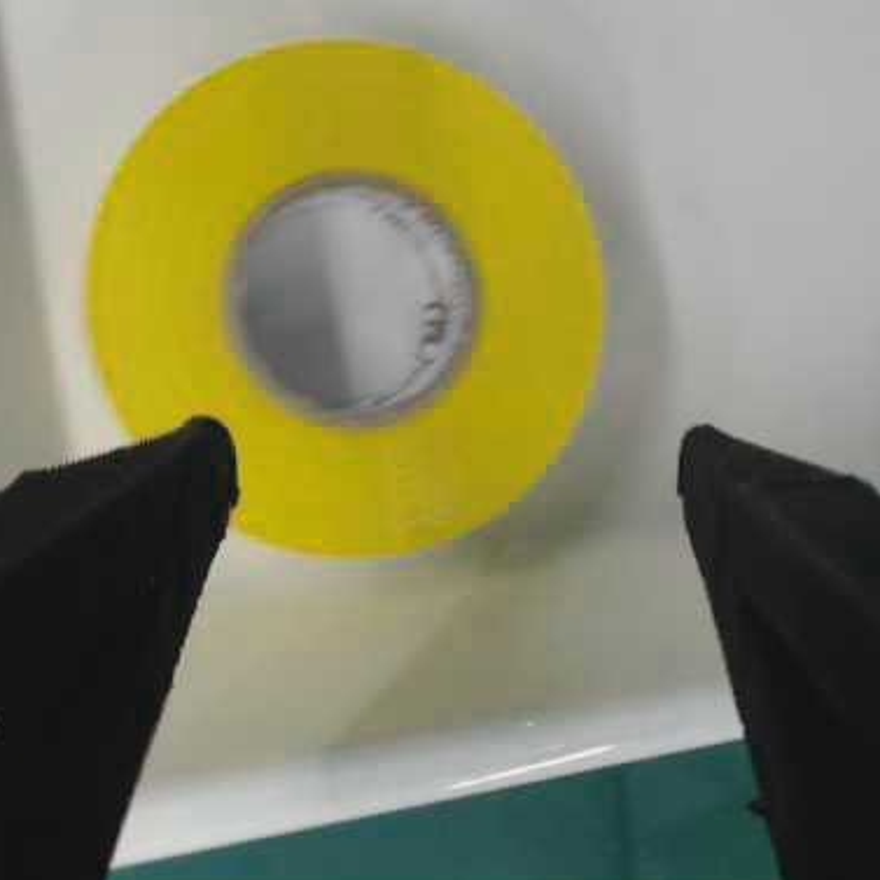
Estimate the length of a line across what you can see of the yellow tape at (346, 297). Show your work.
True size ~ 7.4 cm
Edge pixels: (156, 120), (545, 466)
Apparent size = sqrt((545 - 156)**2 + (466 - 120)**2) = 521 px
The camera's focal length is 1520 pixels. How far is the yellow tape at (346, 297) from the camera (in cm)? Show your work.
Distance = focal length * true size / apparent size = 1520 * 7.4 / 521 = 21.6 cm
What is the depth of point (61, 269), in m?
0.226
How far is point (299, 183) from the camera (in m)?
0.215
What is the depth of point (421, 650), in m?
0.226
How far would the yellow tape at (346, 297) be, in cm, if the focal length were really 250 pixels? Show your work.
Distance = focal length * true size / apparent size = 250 * 7.4 / 521 = 3.6 cm
